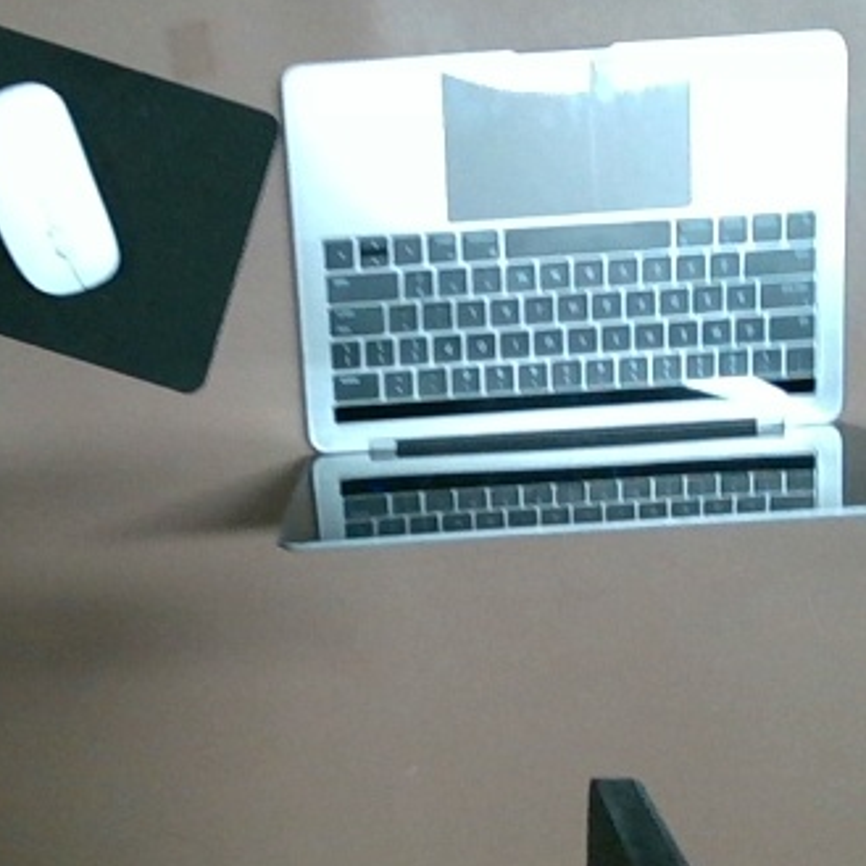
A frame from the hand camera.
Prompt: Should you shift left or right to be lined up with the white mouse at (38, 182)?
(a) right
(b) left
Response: (b) left

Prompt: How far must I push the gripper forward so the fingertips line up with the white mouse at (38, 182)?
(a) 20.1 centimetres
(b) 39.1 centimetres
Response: (b) 39.1 centimetres

